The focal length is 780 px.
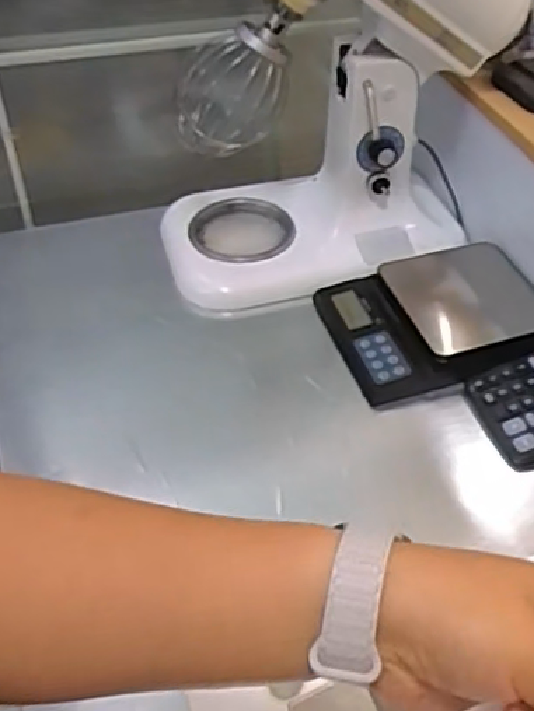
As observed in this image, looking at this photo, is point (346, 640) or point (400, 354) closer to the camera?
point (346, 640)

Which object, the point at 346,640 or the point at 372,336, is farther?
the point at 372,336

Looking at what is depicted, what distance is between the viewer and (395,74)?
84.7 cm

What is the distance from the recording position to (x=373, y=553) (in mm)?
312

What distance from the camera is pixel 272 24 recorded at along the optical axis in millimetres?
827

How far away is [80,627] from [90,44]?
825 millimetres

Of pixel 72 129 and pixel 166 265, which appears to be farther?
pixel 72 129

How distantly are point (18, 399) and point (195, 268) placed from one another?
0.820 ft

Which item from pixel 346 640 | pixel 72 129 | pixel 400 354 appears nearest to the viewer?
pixel 346 640

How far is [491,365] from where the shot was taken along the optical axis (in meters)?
0.831

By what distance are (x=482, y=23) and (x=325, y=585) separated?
0.699 metres

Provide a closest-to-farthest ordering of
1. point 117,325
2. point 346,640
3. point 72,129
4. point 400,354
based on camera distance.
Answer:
point 346,640
point 400,354
point 117,325
point 72,129

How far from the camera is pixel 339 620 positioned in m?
0.307

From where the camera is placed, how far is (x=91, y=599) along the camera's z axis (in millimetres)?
333

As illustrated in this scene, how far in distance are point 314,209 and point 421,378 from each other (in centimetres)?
31.5

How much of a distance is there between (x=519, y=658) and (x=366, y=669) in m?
0.058

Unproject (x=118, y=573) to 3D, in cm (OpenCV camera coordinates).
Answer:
(-5.7, 8.5, 33.3)

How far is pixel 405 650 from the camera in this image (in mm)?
303

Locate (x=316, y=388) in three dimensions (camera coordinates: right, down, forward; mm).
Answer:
(61, 35, 917)

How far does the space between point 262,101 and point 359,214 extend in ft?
0.634

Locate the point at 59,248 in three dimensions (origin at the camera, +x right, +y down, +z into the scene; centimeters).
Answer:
(-27.0, -14.7, 106.2)

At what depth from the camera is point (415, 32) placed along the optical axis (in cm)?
81.7

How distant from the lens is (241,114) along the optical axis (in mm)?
926
